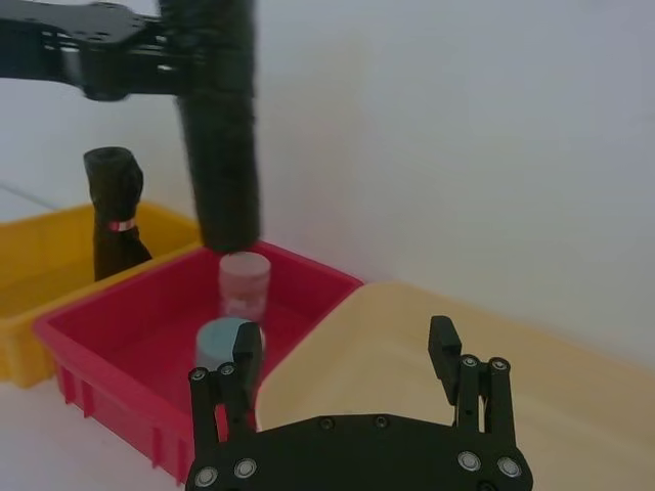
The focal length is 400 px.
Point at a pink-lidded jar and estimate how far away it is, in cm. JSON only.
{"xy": [244, 271], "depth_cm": 38.5}
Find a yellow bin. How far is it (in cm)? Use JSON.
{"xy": [46, 250], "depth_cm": 45.8}
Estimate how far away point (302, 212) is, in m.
0.46
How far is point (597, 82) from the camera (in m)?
0.28
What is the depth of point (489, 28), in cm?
30.6
